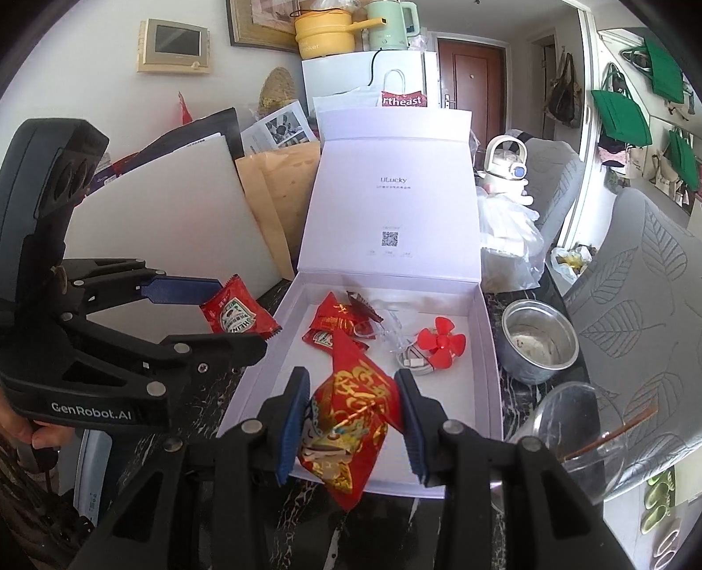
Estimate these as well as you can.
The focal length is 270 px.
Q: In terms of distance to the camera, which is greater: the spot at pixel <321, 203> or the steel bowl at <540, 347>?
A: Farther: the spot at pixel <321, 203>
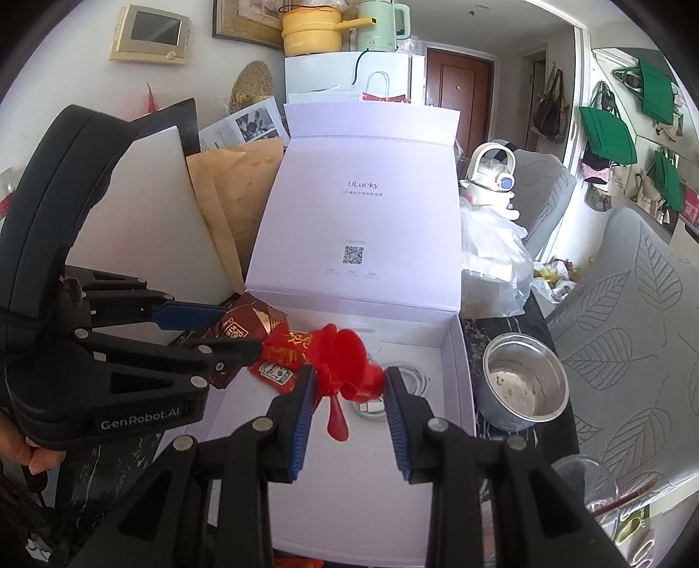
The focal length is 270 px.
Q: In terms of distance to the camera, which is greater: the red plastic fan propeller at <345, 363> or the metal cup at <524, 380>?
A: Farther: the metal cup
